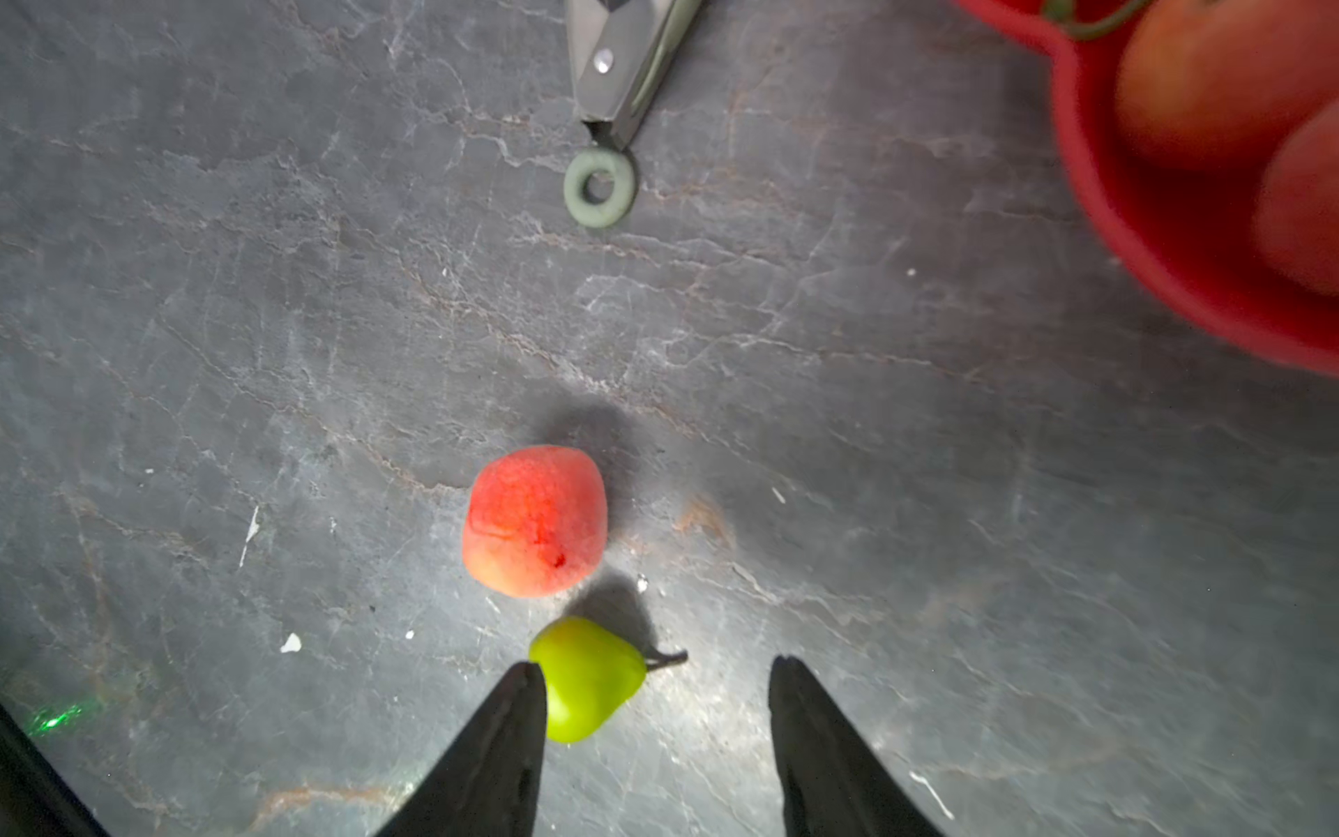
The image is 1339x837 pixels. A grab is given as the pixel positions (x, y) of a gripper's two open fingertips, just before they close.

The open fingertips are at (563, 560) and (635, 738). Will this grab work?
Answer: No

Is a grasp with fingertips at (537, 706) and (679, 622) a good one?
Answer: Yes

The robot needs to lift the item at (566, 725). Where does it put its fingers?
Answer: [[528, 700], [680, 611]]

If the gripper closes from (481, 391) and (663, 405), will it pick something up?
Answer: No

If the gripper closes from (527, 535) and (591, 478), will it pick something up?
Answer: No

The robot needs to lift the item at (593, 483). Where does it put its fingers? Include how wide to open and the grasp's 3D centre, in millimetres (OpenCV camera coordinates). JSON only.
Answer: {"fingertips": [[446, 516], [683, 510]], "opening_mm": 82, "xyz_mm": [-31, 29, 152]}

